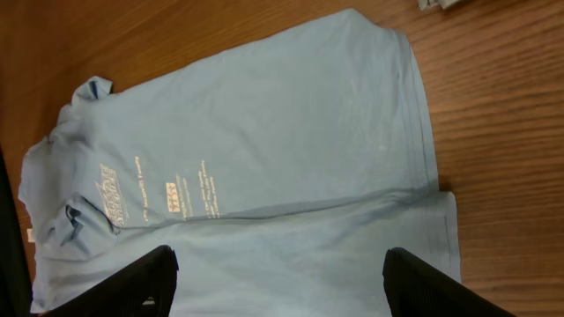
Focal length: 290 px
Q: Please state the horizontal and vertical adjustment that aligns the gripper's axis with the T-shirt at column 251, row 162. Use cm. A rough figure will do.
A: 4 cm left, 8 cm down
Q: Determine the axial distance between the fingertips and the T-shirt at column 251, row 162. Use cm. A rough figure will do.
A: about 24 cm
